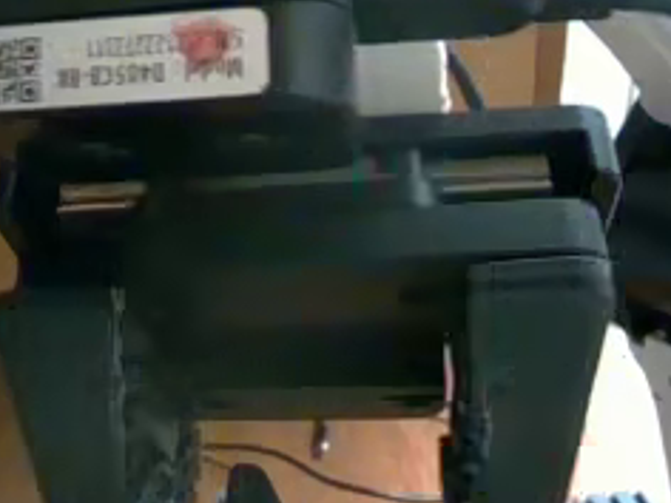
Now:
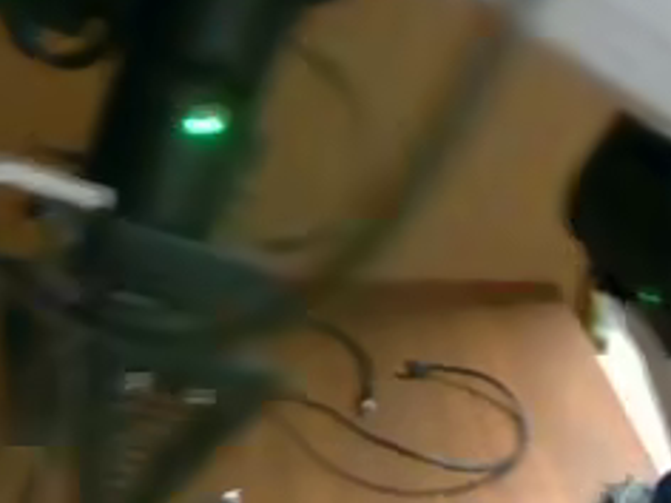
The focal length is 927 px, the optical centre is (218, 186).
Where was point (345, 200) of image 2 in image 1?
hidden
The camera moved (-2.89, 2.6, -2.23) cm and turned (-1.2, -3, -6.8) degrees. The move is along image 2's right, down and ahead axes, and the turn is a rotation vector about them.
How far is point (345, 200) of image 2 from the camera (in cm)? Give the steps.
Same point in image 1: hidden, so can't triangulate
Depth by eye ≈ 104.1 cm
